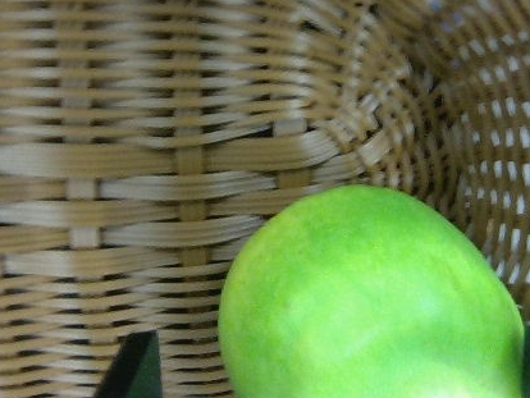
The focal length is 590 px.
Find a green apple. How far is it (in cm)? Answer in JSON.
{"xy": [369, 323], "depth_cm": 14.2}
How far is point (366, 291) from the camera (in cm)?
14.6
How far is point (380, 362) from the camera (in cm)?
13.9
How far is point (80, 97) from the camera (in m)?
0.182
